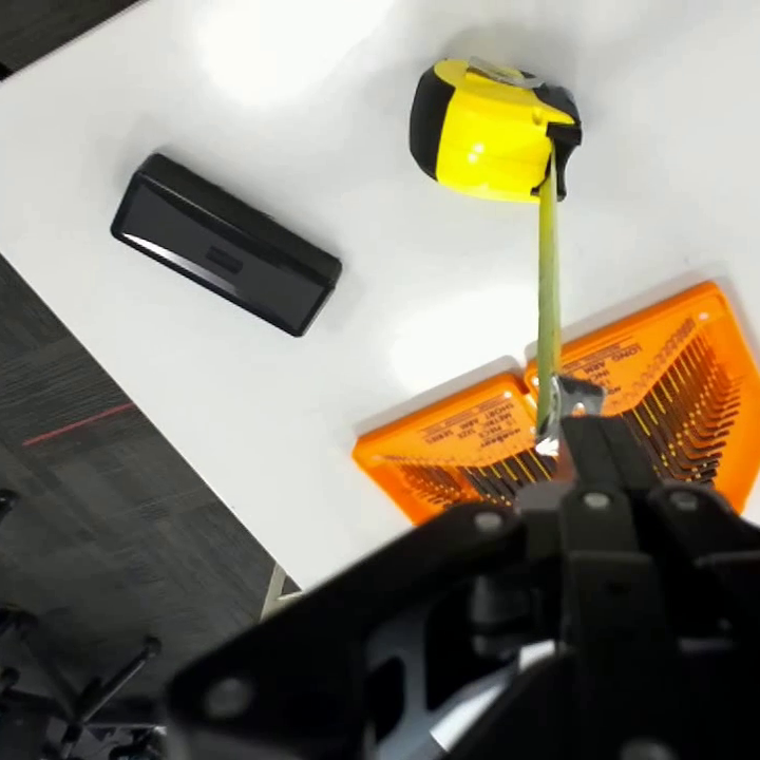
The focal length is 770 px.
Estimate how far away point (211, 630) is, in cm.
246.7
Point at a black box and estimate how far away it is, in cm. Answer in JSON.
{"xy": [225, 242], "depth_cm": 43.2}
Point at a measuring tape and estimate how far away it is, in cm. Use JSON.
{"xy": [493, 132], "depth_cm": 33.3}
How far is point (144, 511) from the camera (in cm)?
215.2
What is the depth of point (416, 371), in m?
0.512
